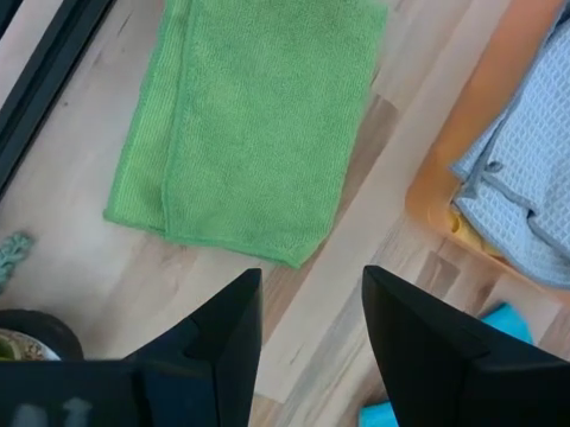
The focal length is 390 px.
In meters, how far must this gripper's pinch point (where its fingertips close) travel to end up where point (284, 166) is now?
0.184

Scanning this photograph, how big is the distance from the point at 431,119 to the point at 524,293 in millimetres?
203

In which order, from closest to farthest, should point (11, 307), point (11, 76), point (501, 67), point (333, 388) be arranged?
point (11, 76) < point (11, 307) < point (501, 67) < point (333, 388)

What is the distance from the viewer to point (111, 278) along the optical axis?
0.935ft

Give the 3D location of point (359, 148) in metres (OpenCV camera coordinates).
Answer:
(0.061, -0.053, 0.320)

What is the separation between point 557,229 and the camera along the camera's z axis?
33.2 cm

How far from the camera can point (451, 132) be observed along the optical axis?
0.320 m

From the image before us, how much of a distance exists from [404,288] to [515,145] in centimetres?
27.6

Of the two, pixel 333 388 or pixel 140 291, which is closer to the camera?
pixel 140 291

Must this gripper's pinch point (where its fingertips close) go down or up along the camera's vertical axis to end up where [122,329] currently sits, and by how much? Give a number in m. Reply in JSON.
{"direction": "down", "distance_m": 0.069}

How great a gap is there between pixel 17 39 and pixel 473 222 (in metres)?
0.342

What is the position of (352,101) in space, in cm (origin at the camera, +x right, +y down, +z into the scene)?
(4.9, -8.3, 28.5)

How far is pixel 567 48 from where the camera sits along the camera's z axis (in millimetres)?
280

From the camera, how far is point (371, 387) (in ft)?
1.169

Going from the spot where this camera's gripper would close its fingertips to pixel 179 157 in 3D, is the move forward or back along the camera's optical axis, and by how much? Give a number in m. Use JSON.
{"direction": "forward", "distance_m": 0.159}

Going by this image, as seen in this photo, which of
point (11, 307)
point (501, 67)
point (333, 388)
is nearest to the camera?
point (11, 307)

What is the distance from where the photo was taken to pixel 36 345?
22.2cm

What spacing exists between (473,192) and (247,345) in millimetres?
229

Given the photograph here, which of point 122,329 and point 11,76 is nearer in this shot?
point 11,76

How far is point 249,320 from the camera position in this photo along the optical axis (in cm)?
8.1

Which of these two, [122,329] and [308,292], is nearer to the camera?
[122,329]

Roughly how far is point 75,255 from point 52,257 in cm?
1.5

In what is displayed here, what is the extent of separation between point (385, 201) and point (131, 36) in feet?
0.768

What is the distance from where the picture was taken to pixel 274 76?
0.911ft

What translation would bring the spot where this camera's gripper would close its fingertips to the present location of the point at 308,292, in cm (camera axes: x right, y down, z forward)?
(1.2, 4.7, 21.7)

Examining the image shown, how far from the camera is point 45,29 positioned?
0.801 ft

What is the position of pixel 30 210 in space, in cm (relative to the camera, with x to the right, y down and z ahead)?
(-17.9, -0.2, 26.4)
